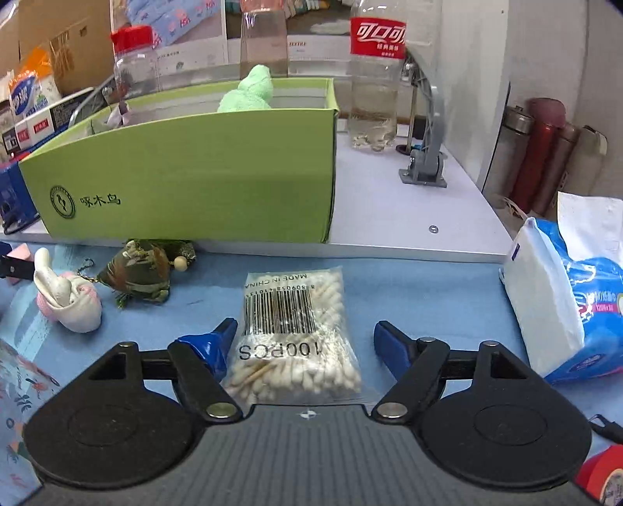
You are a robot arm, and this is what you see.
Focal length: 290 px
Q: Please identify which of pixel (278, 124) and pixel (198, 298) is nearest the camera.
A: pixel (278, 124)
Q: From the camera, how far is pixel (165, 253) (inches)? Round it. Leave out the unit.
A: 7
Q: Need depth of pixel (238, 262) from the camera. Answer in inches. Round it. Leave out the unit.
A: 8
